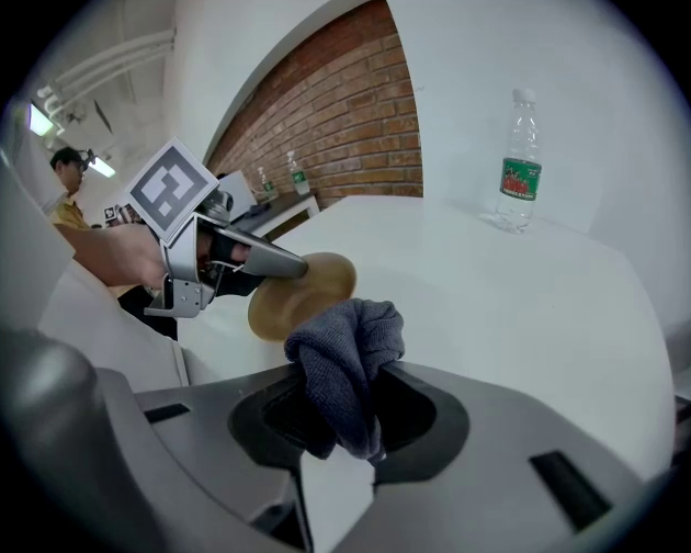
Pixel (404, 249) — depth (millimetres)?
246 mm
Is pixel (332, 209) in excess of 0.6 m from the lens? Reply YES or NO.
NO
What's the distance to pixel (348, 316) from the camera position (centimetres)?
10.8 cm
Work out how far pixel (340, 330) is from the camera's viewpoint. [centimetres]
9.6 cm
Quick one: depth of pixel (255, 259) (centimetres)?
14.5 cm
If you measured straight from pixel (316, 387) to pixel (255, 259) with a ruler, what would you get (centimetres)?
12.2 cm
